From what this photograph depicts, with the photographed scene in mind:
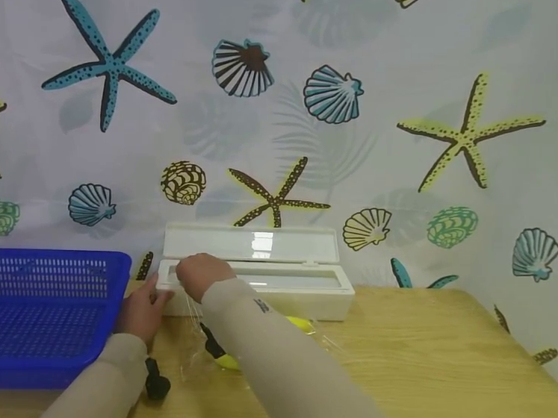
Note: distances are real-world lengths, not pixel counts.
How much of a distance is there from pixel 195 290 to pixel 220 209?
232 mm

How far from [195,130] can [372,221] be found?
392 mm

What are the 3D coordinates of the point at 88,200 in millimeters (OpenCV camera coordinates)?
(-338, -16, 623)

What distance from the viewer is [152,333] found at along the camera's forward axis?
0.547m

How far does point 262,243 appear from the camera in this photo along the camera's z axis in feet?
6.880

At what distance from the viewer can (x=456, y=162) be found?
0.697m

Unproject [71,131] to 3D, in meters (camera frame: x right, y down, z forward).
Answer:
(-0.336, -0.141, 0.565)

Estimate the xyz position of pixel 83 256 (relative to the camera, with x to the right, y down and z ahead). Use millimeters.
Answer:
(-359, 97, 643)

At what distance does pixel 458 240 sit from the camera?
2.543ft

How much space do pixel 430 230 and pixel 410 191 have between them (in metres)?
0.103

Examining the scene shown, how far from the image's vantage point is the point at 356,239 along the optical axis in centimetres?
78.8

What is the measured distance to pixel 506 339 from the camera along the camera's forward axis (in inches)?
27.97

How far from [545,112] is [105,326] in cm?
74.4

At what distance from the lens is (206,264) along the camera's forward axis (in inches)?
21.69

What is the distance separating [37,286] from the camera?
0.621 meters

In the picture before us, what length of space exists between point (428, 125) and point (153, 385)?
60.8cm

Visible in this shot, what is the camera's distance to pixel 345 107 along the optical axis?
2.061ft

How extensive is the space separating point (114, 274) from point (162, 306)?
0.335ft
